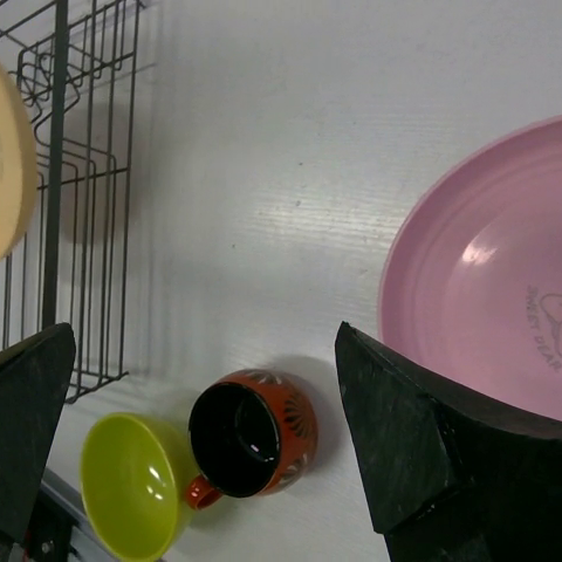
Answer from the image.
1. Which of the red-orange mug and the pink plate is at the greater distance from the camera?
The red-orange mug is deeper.
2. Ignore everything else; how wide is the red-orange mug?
It's about 0.085m across.
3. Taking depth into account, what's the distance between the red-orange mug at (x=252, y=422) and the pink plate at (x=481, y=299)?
I'd say 0.174m.
